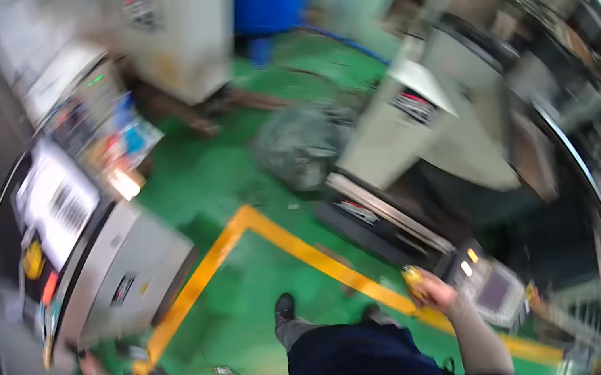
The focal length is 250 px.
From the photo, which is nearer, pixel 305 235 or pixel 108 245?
pixel 108 245

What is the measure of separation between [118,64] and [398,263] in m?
2.278

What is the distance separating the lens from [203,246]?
140.9cm

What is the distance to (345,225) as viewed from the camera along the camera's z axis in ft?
4.832

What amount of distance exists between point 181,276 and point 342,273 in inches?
38.74

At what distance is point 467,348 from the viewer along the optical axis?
0.332m

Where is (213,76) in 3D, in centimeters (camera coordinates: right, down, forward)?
(-51.7, -64.3, 126.3)

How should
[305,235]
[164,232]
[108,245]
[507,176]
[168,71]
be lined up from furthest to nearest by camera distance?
[305,235]
[168,71]
[164,232]
[507,176]
[108,245]

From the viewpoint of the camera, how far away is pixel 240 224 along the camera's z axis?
1.540 meters

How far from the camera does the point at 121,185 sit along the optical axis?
493mm

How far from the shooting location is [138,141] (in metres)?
0.671

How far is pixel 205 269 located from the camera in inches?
55.01

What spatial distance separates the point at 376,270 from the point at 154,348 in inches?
63.46

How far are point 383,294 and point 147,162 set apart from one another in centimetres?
175.3

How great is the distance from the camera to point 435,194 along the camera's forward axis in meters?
0.947

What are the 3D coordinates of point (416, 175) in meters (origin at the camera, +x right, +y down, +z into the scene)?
(0.485, -0.046, 0.940)

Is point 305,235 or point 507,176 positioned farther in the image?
point 305,235

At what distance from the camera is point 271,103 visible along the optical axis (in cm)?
158.2

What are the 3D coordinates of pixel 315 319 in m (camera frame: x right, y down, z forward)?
(0.080, 0.821, 1.352)

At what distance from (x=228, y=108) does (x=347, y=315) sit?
1.675 metres

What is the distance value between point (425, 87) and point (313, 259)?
1.219m

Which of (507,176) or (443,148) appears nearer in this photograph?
(507,176)

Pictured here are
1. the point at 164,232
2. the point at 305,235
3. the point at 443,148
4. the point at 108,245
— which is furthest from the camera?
the point at 305,235
